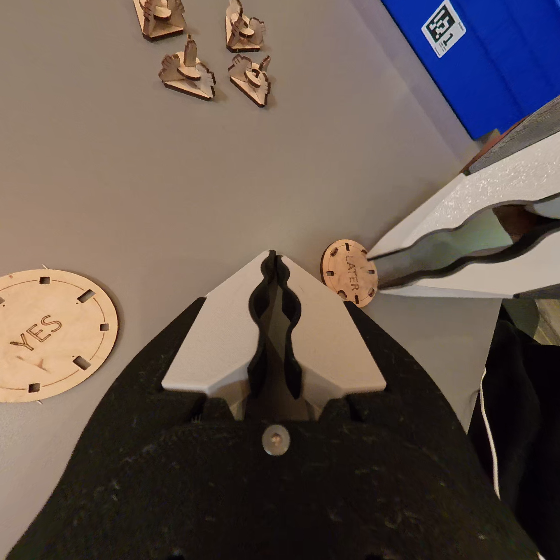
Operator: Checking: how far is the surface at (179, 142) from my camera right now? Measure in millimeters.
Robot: It's about 142 mm away.
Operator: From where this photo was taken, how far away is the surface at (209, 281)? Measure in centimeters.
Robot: The depth is 13.4 cm.
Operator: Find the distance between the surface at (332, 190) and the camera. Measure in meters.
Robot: Roughly 0.190 m.
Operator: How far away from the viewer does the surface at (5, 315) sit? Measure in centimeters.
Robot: Depth: 9.4 cm.
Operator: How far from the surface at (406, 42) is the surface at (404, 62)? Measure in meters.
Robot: 0.040 m or so.
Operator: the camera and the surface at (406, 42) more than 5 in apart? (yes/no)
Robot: yes
